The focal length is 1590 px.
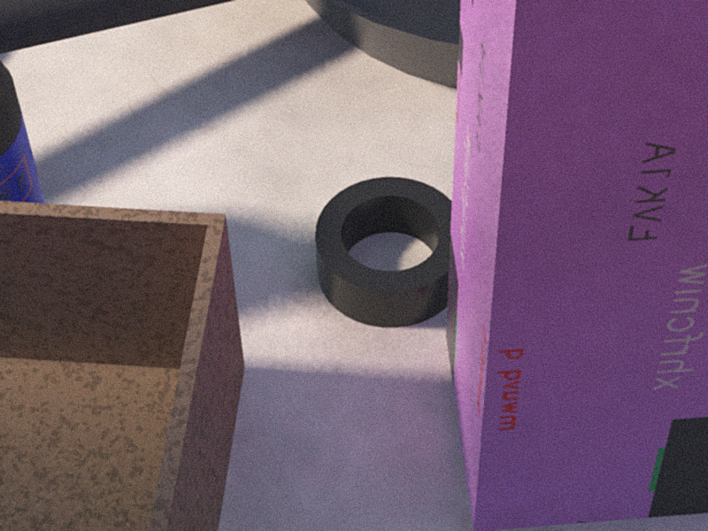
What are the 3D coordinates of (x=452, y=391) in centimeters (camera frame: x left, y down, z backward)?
(-3.1, 4.0, -50.2)

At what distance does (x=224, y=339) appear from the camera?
0.462 m

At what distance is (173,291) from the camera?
1.555 ft

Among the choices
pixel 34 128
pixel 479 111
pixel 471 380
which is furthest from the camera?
pixel 34 128

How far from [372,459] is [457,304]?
2.26 inches

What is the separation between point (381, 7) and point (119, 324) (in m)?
0.185

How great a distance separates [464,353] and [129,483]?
0.109 meters

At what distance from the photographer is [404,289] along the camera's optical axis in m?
0.503

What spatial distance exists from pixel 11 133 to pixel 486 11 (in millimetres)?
180

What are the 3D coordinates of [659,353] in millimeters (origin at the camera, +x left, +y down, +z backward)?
(-78, 22, -405)

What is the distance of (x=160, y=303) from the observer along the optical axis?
47.9cm

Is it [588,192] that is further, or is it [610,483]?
[610,483]

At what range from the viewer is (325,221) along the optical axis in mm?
521

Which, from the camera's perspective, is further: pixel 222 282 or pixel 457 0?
pixel 457 0

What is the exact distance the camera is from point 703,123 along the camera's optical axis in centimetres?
34.0

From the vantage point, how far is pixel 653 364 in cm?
40.9

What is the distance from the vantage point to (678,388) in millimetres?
419

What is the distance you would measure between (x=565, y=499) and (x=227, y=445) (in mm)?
102

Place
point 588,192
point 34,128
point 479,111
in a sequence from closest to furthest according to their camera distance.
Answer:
1. point 588,192
2. point 479,111
3. point 34,128

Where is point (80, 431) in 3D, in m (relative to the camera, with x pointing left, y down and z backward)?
(0.084, 0.051, -0.491)

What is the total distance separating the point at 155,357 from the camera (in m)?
0.502
